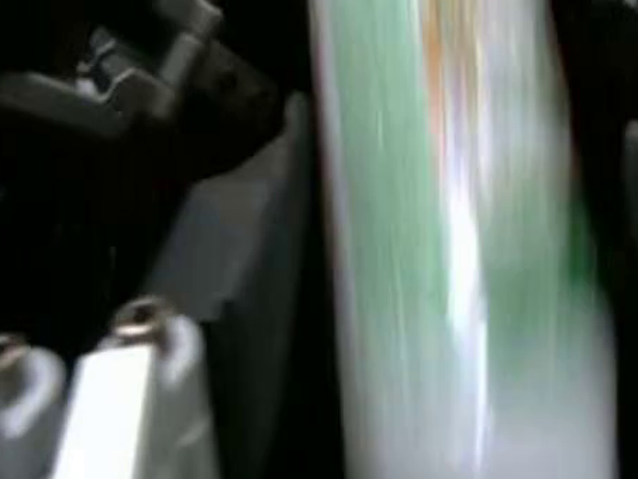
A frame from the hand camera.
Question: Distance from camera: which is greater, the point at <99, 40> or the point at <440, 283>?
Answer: the point at <99, 40>

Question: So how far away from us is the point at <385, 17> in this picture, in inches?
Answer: 4.5 inches

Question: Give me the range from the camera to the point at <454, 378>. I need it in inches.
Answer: 4.2 inches

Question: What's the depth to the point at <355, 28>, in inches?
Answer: 4.7 inches

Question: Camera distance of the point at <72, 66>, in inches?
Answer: 6.2 inches

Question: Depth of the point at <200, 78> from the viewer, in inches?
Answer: 6.8 inches

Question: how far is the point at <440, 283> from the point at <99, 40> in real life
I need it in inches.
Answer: 3.6 inches

